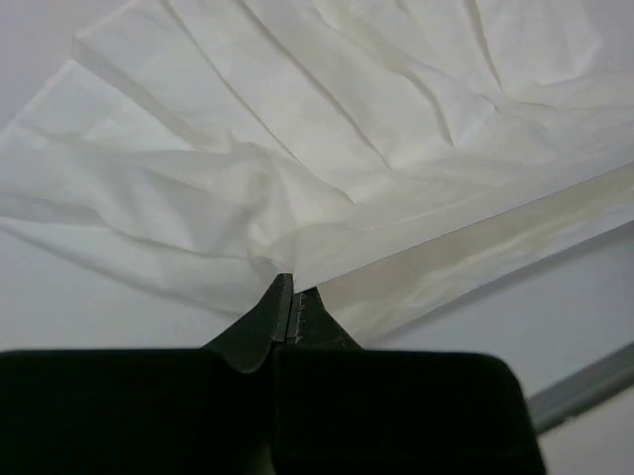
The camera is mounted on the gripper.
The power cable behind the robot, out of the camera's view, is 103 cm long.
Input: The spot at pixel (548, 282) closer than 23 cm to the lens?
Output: no
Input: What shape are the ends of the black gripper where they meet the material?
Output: They taper to a narrow point.
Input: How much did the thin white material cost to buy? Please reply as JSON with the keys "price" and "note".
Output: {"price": null, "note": "The photo can't show what the material cost."}
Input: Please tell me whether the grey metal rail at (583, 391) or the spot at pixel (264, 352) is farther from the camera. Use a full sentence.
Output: In terms of distance to the camera, between the grey metal rail at (583, 391) and the spot at pixel (264, 352) the larger belongs to the grey metal rail at (583, 391).
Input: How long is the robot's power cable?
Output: 103 cm
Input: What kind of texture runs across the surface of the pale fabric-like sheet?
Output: Creases and soft folds
